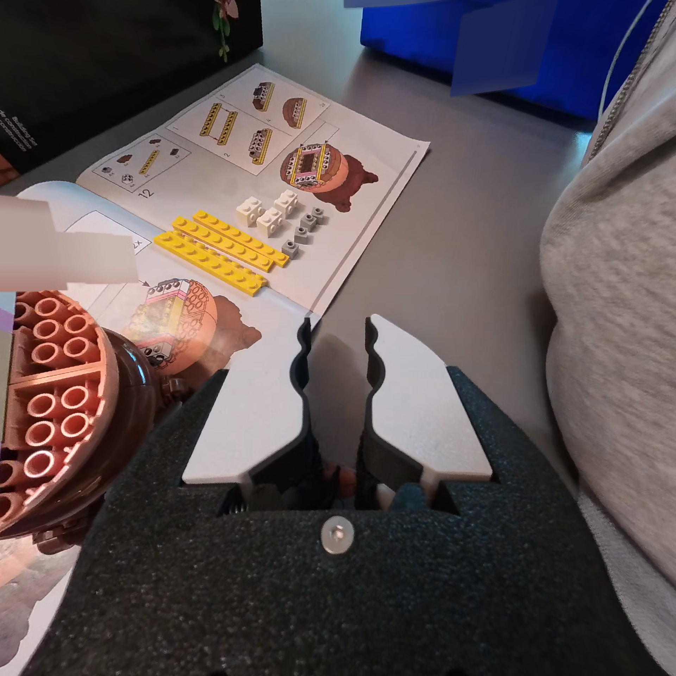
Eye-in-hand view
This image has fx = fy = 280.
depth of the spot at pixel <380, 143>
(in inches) The depth is 9.5 inches.
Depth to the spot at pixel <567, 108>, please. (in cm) Depth: 28.6 centimetres.
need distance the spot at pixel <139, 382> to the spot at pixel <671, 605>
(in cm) Roughly 24.1 centimetres in a straight line.
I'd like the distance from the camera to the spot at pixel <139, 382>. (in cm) Depth: 11.6 centimetres.
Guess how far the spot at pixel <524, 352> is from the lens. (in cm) It's roughly 18.2 centimetres from the lens.
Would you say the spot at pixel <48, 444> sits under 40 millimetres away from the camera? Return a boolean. false
